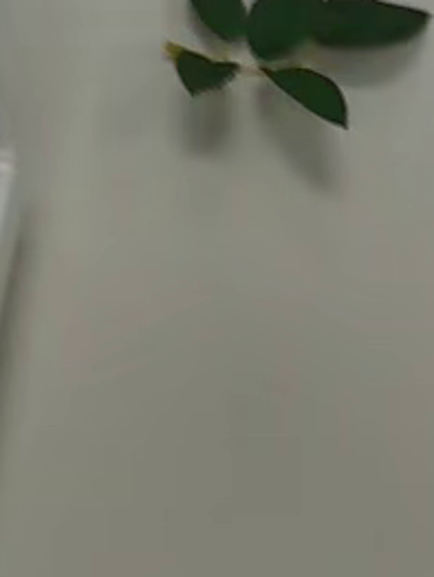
Could you estimate how far pixel (331,208) is from the camera? Give it in centimetres.
Answer: 40.8 centimetres.
Give me the range from the camera to pixel (360,73). Give it in centimetres.
Answer: 44.4 centimetres.
Estimate depth: pixel (36,183). Give it in centimetres.
Answer: 38.0 centimetres.
What is the depth value of pixel (269,547)? Give it in centimetres.
Answer: 33.7 centimetres.
From where this photo was taken, how far away is pixel (62,305)? Give it in centimetres.
Answer: 36.0 centimetres.
